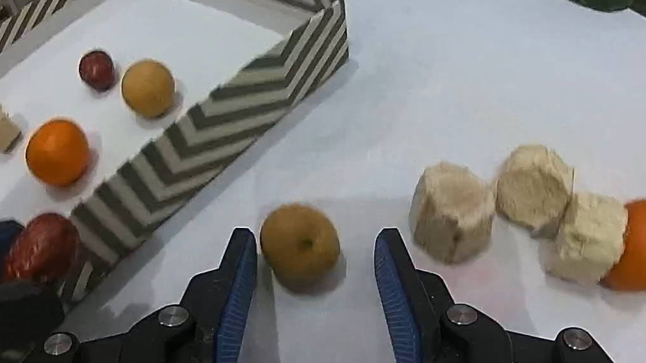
Input: Putting the small tan fruit seen at x=299, y=242 into the spot the small yellow fruit seen at x=147, y=85 currently occupies means moving it which way in the image, right or left?
[A] right [B] left
Output: [B]
Input: If this camera image were flipped horizontally twice, which side of the small yellow fruit seen at x=147, y=85 would the small tan fruit seen at x=299, y=242 be on: left or right?
[A] left [B] right
Output: [B]
